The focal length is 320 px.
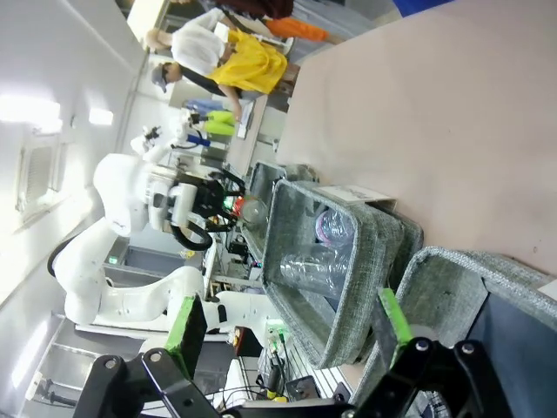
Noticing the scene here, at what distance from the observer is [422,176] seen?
384 millimetres

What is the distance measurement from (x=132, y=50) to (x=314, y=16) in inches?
153.68

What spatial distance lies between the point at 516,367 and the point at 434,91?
35.3cm

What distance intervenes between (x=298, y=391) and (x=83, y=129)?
12.314 feet

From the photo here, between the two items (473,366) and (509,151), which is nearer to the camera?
(473,366)

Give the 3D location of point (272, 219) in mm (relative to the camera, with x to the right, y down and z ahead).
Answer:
(-13, 7, 605)

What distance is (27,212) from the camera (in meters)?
2.18

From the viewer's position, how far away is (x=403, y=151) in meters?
0.43

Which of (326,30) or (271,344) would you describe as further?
(326,30)

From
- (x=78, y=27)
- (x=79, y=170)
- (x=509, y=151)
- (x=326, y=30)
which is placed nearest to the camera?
(x=509, y=151)

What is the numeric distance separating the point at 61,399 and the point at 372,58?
0.96 meters

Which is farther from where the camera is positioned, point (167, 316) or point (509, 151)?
point (167, 316)

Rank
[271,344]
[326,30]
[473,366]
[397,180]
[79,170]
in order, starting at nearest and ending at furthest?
[473,366] < [397,180] < [271,344] < [326,30] < [79,170]

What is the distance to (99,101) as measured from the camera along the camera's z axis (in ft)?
11.47

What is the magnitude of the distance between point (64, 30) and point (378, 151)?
308.6 centimetres

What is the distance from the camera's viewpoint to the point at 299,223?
0.63 metres

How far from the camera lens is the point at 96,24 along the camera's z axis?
264.7 centimetres

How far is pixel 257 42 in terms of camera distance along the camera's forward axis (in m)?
2.23

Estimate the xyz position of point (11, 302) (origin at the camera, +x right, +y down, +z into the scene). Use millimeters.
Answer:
(-2315, 753, 1956)

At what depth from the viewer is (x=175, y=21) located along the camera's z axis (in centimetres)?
502.4

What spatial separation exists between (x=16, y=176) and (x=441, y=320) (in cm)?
283.4

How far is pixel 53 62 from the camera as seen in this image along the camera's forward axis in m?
2.08

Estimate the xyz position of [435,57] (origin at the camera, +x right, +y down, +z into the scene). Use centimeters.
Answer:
(22.4, -22.7, 37.7)
